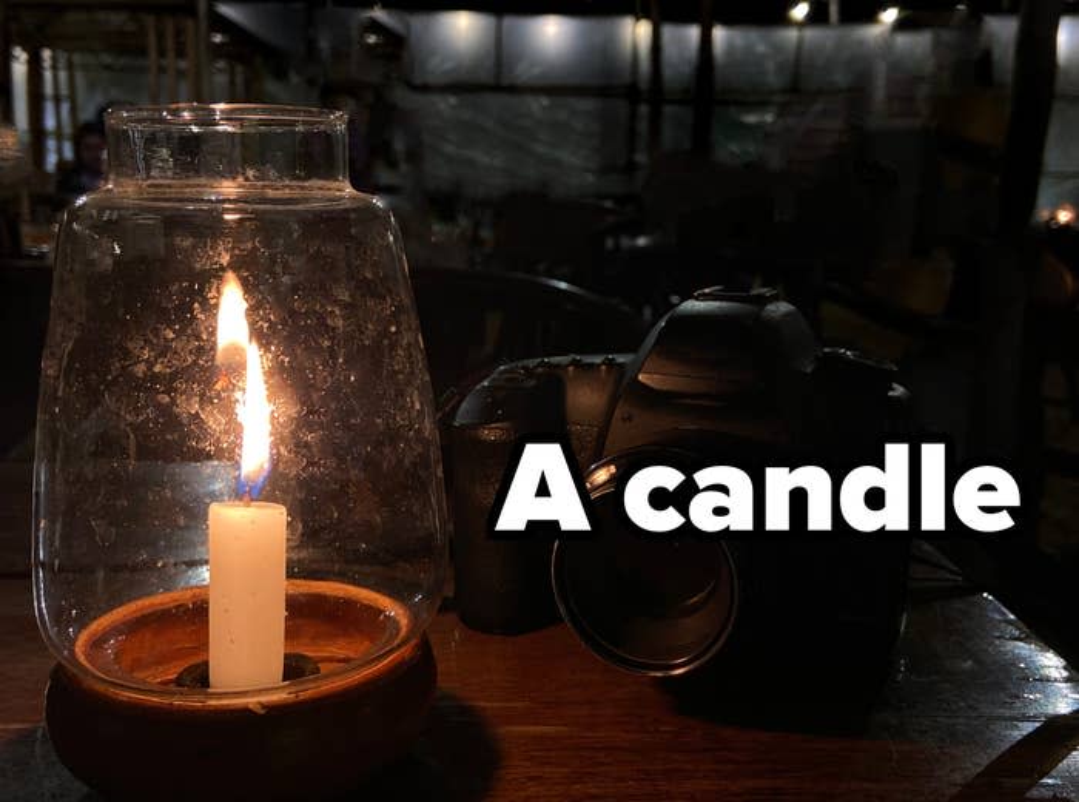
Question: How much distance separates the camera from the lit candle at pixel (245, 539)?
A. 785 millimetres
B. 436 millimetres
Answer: B

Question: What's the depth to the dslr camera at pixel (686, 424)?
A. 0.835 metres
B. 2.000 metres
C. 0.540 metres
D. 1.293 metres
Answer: C

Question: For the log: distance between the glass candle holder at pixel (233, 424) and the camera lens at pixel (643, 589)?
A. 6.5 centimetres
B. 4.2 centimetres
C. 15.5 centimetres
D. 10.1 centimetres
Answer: C

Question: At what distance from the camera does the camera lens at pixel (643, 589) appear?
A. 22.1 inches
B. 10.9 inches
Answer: A

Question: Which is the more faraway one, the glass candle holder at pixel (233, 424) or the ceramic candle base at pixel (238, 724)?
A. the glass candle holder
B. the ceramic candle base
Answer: A

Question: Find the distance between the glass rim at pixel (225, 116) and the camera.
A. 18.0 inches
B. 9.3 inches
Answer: A

